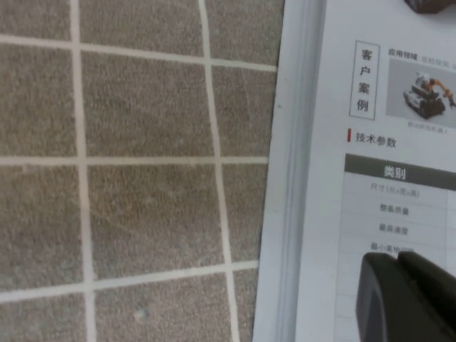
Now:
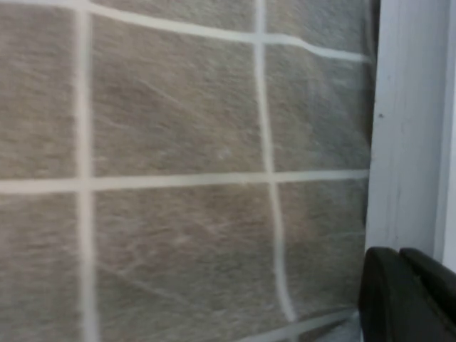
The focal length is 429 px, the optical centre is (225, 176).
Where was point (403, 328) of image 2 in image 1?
on the gripper
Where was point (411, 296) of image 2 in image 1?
on the gripper
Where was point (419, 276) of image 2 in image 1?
on the gripper
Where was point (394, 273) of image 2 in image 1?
on the gripper
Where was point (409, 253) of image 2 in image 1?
on the gripper
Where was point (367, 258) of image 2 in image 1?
on the gripper
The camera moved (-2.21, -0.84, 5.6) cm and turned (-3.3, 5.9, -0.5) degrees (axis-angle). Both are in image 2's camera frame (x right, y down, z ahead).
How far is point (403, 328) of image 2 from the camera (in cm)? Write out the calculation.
In image 1: it moves with the camera, so can't triangulate
Depth by eye ≈ 7.6 cm
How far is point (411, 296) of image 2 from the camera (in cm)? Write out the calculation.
In image 1: it moves with the camera, so can't triangulate
Depth by eye ≈ 8.6 cm
